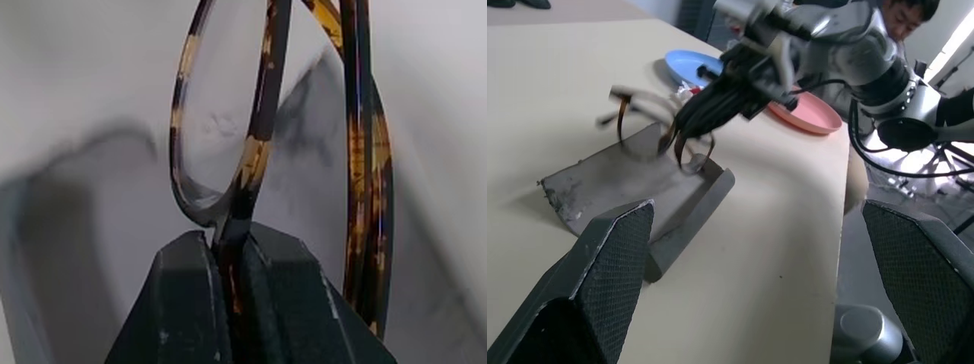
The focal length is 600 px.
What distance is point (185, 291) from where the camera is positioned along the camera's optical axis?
7.3cm

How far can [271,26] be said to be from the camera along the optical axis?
0.274 feet

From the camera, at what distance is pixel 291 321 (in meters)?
0.069

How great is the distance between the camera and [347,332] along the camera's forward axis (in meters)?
0.068

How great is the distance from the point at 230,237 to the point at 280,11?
3.2 centimetres

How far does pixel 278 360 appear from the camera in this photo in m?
0.065

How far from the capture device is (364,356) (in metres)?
0.067

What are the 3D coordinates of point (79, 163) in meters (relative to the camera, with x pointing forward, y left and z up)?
(0.214, 0.059, 0.007)

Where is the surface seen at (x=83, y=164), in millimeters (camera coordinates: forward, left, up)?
(214, 58, 7)

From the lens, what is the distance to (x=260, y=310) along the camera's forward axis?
0.237 feet

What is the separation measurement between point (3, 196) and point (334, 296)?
16.3 centimetres

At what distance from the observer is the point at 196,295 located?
0.238ft

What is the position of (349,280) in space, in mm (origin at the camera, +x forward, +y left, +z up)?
(100, -17, -16)

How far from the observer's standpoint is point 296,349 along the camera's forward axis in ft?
0.214
